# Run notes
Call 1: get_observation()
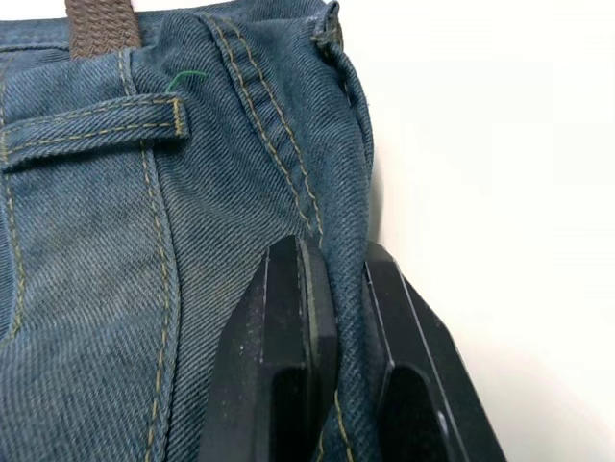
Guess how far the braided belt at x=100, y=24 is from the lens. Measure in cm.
13.2
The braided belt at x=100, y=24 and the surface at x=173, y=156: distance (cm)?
6.8
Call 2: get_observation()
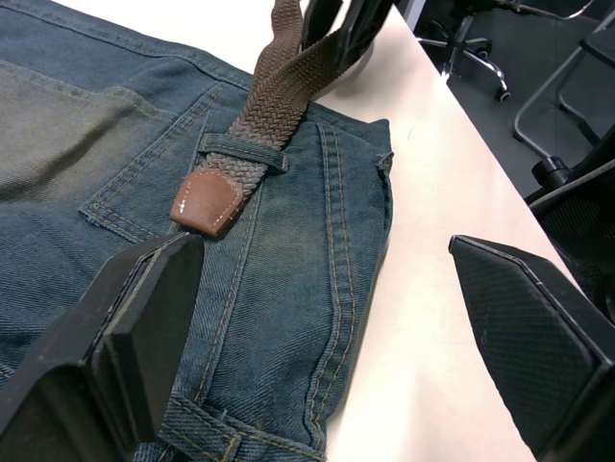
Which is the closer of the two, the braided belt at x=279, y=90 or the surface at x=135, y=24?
braided belt at x=279, y=90
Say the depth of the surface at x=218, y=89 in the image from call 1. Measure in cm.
11.4
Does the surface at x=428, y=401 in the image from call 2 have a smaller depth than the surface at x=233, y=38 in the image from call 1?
No.
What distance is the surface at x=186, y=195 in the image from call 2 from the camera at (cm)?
20.6
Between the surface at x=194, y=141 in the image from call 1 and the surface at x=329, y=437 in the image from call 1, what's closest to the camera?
surface at x=329, y=437 in the image from call 1
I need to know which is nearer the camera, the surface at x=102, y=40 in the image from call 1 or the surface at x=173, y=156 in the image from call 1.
surface at x=173, y=156 in the image from call 1
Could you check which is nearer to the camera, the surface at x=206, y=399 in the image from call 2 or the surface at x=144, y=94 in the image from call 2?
surface at x=206, y=399 in the image from call 2
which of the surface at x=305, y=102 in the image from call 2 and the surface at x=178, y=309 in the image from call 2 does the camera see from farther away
surface at x=305, y=102 in the image from call 2
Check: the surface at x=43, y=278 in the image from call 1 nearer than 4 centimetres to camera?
No.
